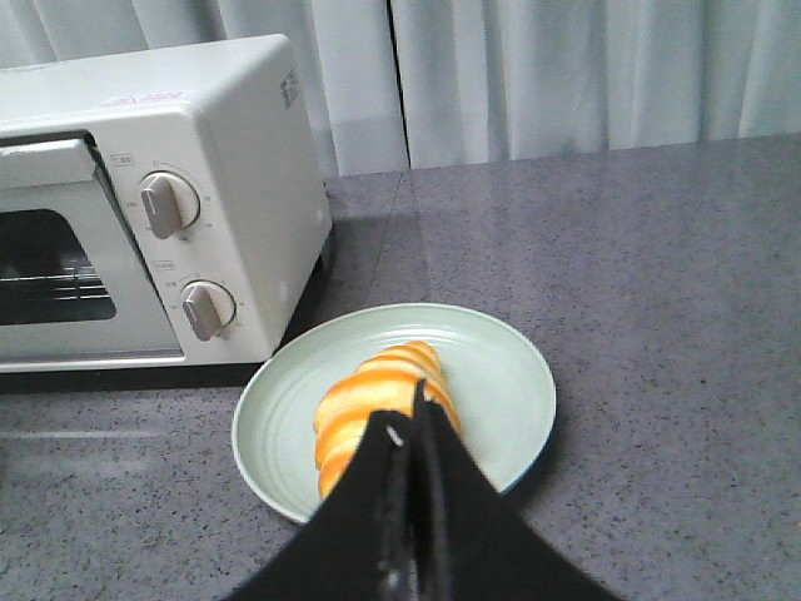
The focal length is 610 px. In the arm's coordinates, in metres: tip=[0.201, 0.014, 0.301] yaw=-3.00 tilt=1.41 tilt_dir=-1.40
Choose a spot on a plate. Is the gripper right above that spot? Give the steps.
Plate: at (502, 388)
Where the gripper would land: below the picture
Error right in the picture: about 0.034 m
Error up in the picture: about 0.226 m
Picture right, in the arm's axes = (cos(yaw), sin(yaw)) = (cos(-3.00), sin(-3.00)) = (-0.990, -0.141)
Picture up, in the arm's axes = (-sin(yaw), cos(yaw)) = (0.141, -0.990)
Move = error right * picture right + error up * picture up = 0.034 * (-0.990, -0.141) + 0.226 * (0.141, -0.990) = (-0.002, -0.229) m
Goal = tip + move = (0.201, 0.014) + (-0.002, -0.229) = (0.199, -0.215) m
Length of the move = sqrt((-0.002)^2 + (-0.229)^2) = 0.229 m
Lined up (within 0.02 m)? 0.229 >= 0.02, so no
